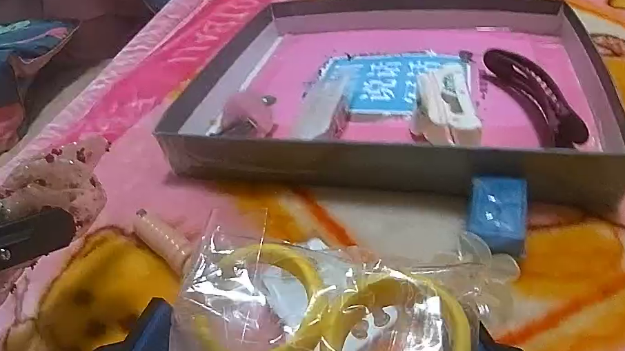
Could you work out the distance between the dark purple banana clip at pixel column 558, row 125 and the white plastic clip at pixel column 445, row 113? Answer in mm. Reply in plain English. Estimated: 72 millimetres.
